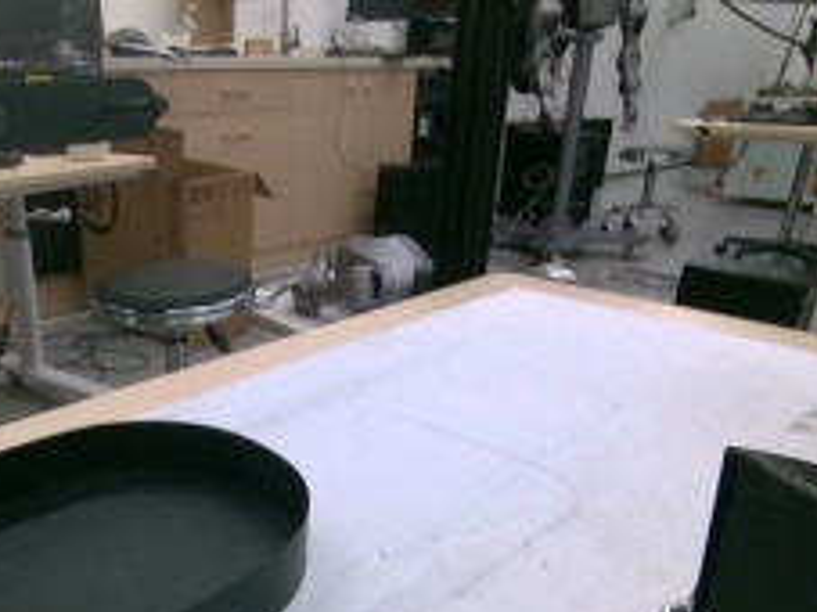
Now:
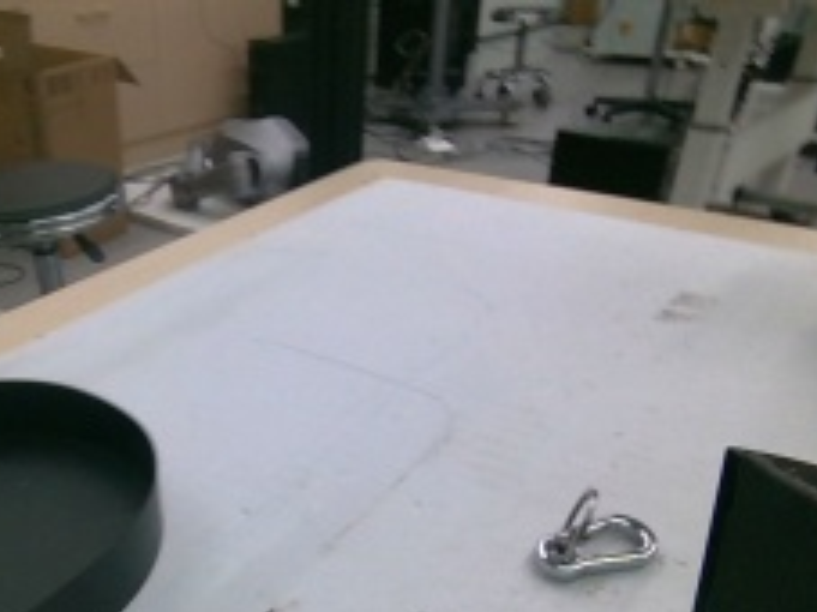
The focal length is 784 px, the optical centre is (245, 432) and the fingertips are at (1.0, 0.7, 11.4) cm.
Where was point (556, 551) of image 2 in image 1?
out of view
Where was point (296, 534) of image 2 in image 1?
[429, 578]
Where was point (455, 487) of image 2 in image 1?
[581, 555]
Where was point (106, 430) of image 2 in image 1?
[260, 470]
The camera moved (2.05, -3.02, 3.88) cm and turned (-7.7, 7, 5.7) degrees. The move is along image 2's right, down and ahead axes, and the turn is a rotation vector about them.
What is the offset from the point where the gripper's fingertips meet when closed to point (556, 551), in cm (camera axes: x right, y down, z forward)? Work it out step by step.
Same point in image 1: out of view, so can't triangulate
Estimated depth ≈ 28.9 cm
Right of the camera = (x - centre x) · depth / focal length = (556 - 245) · 28.9 / 784 = 11.5 cm
Down from the camera = (y - centre y) · depth / focal length = (551 - 432) · 28.9 / 784 = 4.4 cm
From the fingertips = (right, down, depth) - fingertips = (11.5, 4.4, 28.9) - (1.0, 0.7, 11.4) = (10.5, 3.7, 17.5) cm
Would the fingertips close on that exact spot? no
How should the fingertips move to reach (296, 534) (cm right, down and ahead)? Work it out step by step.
Same point in image 1: (429, 578)
Lens distortion: small
Without the rotation = (429, 578) rotated by (7.7, -7, -5.7) degrees = (336, 456)
Shift in y = 456 - 534 = -78 px
Pixels from centre = 456 - 432 = 24 px
Depth = (focal length · move down - pixels from centre · move ahead) / shift = (784 · (-3.02) - 24 · 3.88) / (-78) = (-2367.68 - 93.12) / (-78) = -2460.8 / (-78) = 31.5 cm
Right of the camera = (x - centre x) · depth / focal length = (296 - 245) · 31.5 / 784 = 2.0 cm
Down from the camera = (y - centre y) · depth / focal length = (534 - 432) · 31.5 / 784 = 4.1 cm
From the fingertips = (right, down, depth) - fingertips = (2.0, 4.1, 31.5) - (1.0, 0.7, 11.4) = (1.0, 3.4, 20.1) cm
Would the fingertips close on that exact spot? no
